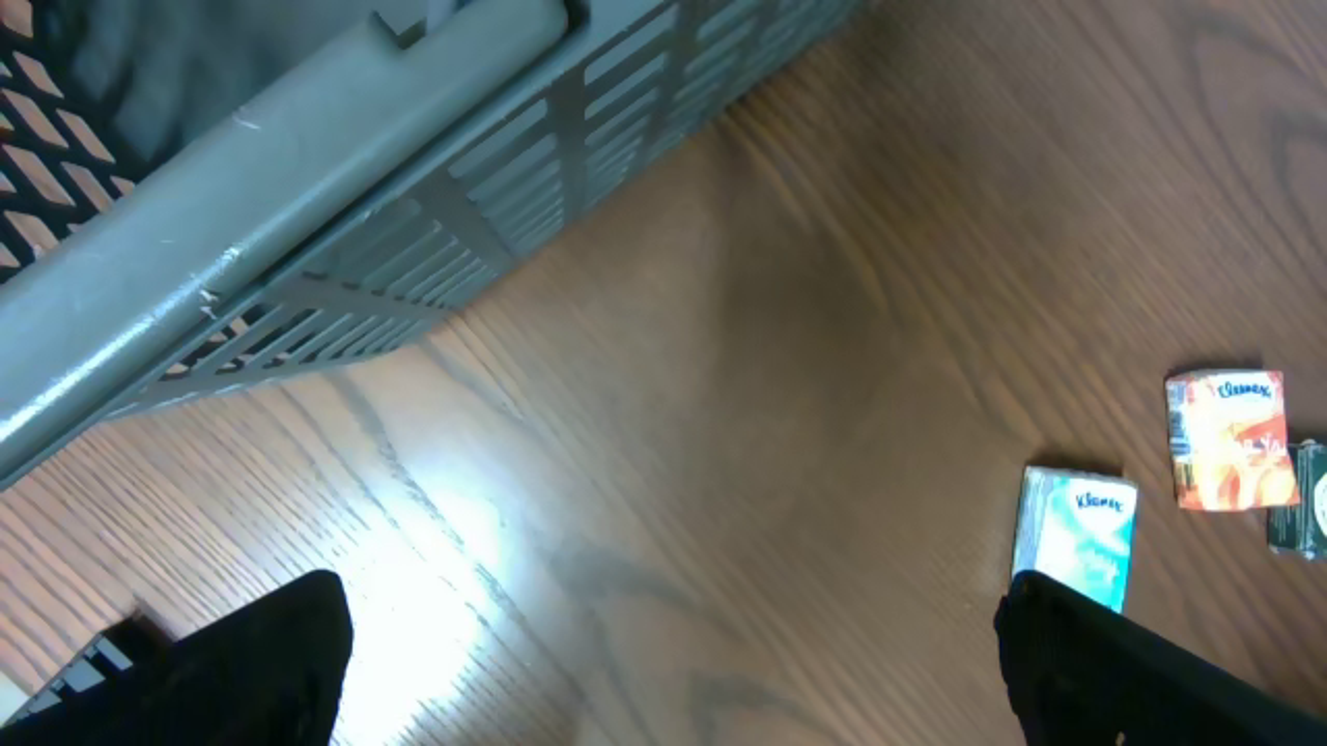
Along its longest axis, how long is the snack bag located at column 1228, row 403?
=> 7.4 cm
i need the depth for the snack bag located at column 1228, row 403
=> 35.4 cm
